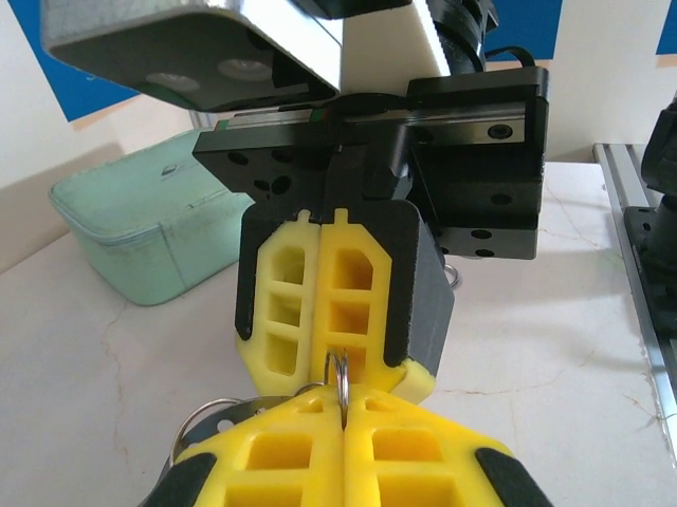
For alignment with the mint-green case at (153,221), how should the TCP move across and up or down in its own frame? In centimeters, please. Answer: left by 18.5 centimeters, down by 7.5 centimeters
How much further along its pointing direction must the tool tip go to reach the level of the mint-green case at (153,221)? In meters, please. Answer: 0.308 meters
